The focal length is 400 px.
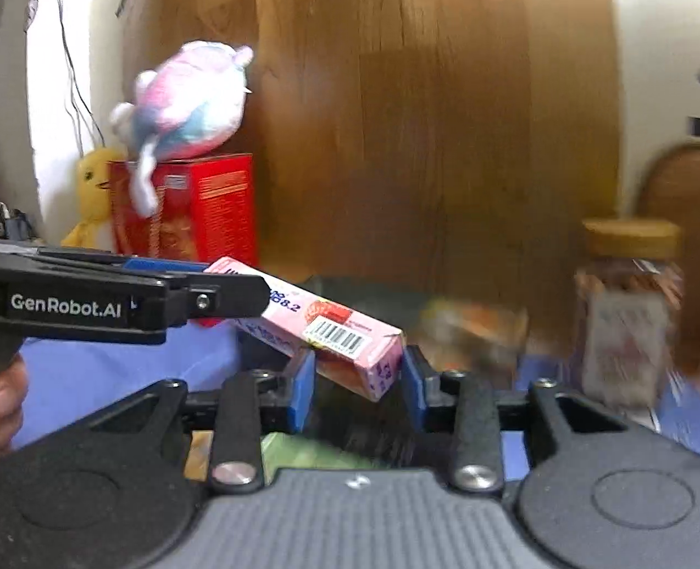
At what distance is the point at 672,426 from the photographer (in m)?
0.241

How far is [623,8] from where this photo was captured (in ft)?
0.830

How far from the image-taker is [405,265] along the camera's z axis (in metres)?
0.468

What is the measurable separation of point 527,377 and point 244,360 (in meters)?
0.259

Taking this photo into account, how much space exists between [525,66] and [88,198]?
0.607 metres

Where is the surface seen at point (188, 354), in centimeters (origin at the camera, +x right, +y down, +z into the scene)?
(-17.1, 7.6, 40.8)

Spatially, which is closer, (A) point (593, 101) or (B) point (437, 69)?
(A) point (593, 101)

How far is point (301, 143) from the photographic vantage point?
0.476 m

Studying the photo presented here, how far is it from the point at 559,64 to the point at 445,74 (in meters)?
0.115

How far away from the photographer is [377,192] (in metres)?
0.450

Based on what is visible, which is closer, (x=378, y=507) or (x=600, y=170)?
(x=378, y=507)

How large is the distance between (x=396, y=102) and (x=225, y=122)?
0.199m

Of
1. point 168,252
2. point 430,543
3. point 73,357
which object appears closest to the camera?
point 430,543

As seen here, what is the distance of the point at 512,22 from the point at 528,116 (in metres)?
0.093

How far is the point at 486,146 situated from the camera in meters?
0.367

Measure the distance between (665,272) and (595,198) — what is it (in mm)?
113

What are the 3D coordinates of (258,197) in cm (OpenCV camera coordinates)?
(-12.5, -11.7, 53.9)

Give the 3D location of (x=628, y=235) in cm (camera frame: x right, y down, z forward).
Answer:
(21.3, -3.5, 26.0)

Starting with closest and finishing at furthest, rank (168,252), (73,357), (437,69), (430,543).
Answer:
(430,543) → (437,69) → (73,357) → (168,252)

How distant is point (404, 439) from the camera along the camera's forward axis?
25.5 centimetres

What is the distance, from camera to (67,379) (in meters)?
0.351

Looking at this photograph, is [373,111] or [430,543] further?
[373,111]

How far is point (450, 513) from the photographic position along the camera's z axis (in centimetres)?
4.9
